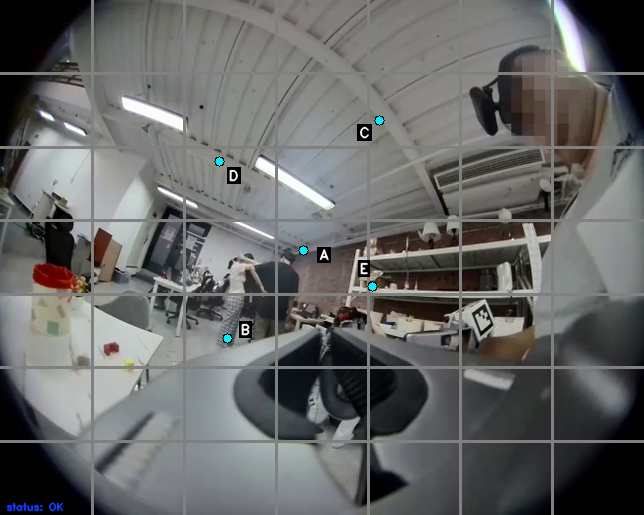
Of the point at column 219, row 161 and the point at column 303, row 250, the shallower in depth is the point at column 219, row 161.
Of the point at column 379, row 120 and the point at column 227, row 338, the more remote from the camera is the point at column 227, row 338.
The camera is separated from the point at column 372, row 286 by one hundred eighty centimetres.
